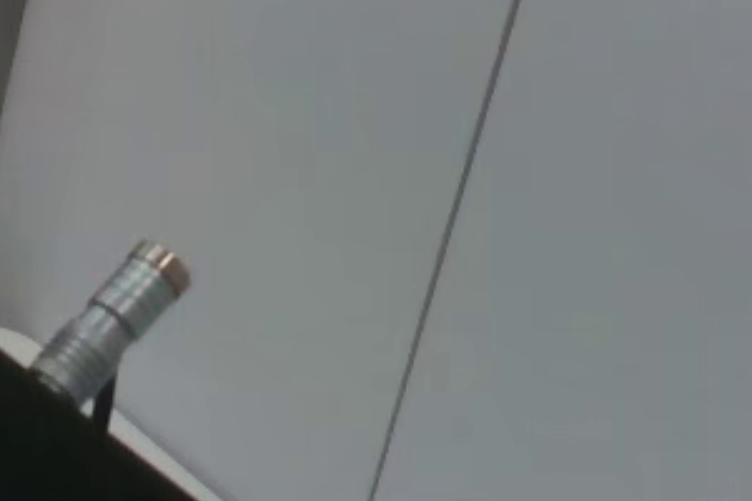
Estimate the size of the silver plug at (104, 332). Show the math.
Real size ≈ 2.2 cm
Edge pixels: (54, 388), (174, 256)
Size in the image = √((174 - 54)² + (388 - 256)²) = 178 px
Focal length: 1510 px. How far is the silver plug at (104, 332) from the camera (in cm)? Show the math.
Distance = focal length · real size / size in the image = 1510 · 2.2 / 178 = 18.7 cm
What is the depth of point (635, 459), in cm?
50.4
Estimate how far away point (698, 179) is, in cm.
48.5
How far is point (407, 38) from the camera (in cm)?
59.3
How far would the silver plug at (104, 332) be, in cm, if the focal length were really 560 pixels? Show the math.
Distance = focal length · real size / size in the image = 560 · 2.2 / 178 = 6.9 cm
